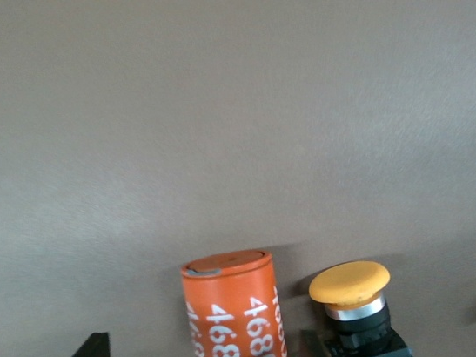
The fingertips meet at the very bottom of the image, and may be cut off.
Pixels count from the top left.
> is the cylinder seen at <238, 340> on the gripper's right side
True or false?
true
